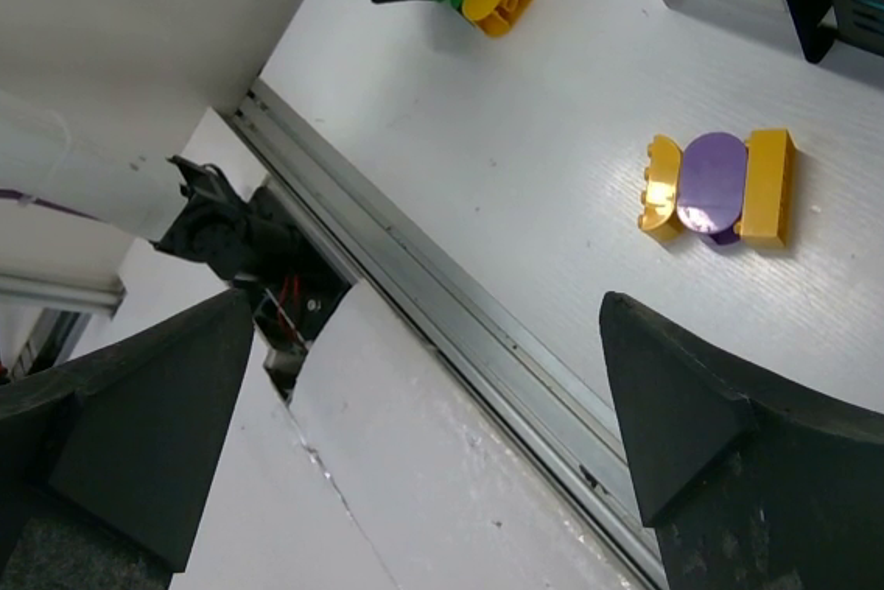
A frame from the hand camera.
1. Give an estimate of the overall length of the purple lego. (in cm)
6.5 cm
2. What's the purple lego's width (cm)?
3.6 cm
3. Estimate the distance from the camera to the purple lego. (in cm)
36.0 cm
